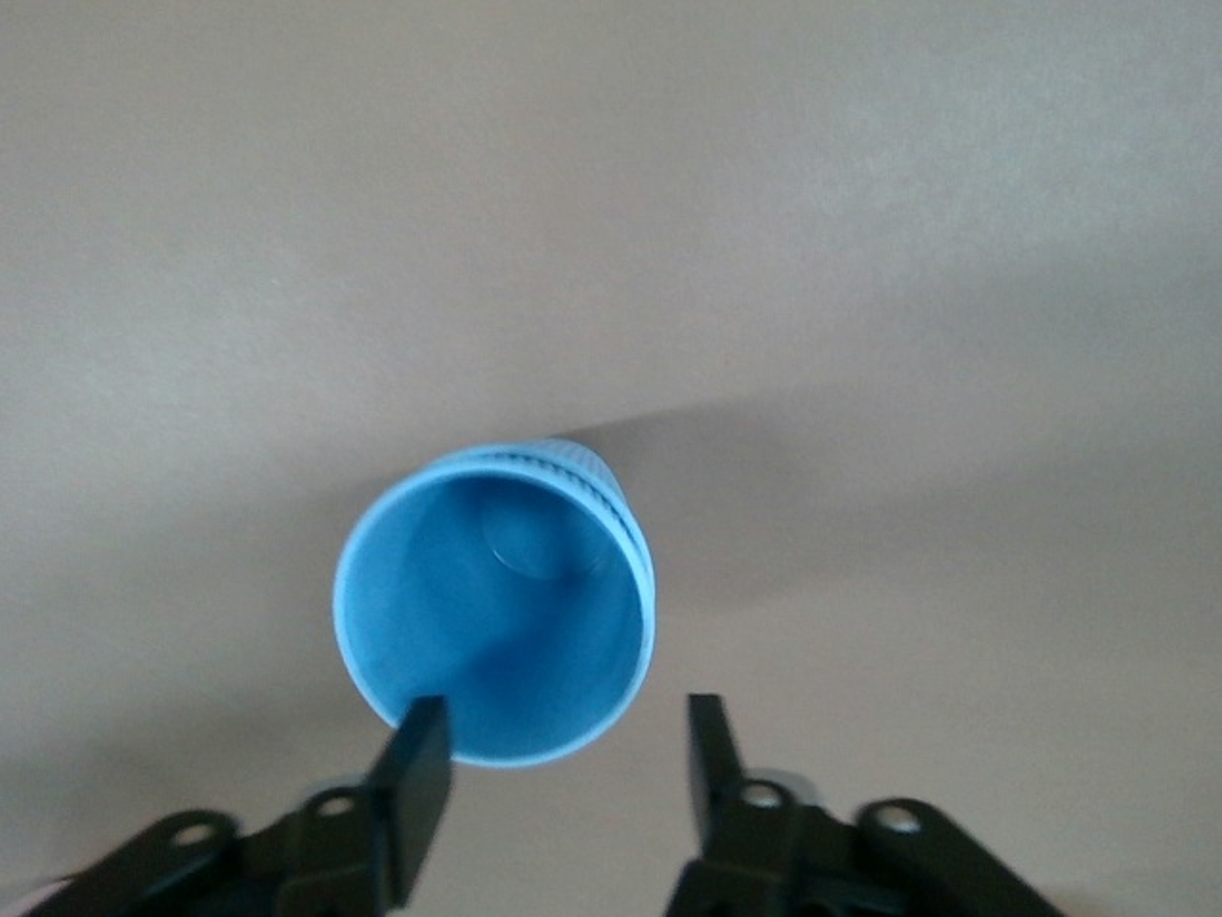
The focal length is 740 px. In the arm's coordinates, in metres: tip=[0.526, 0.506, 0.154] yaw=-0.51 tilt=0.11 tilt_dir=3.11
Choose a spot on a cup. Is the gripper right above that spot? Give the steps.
Cup: pixel (493, 577)
Where the gripper would land: (614, 569)
Offset right in the picture ≈ -0.047 m
Offset up in the picture ≈ -0.006 m
Picture right, in the arm's axes = (cos(yaw), sin(yaw)) = (cos(-0.51), sin(-0.51)) = (0.873, -0.488)
Picture up, in the arm's axes = (-sin(yaw), cos(yaw)) = (0.488, 0.873)
Move = offset right * picture right + offset up * picture up = -0.047 * (0.873, -0.488) + (-0.006) * (0.488, 0.873) = (-0.044, 0.018) m
Goal = tip + move = (0.526, 0.506) + (-0.044, 0.018) = (0.482, 0.524) m
Length of the move = sqrt((-0.044)^2 + 0.018^2) = 0.048 m
Lined up (within 0.02 m)? 0.048 >= 0.02, so no
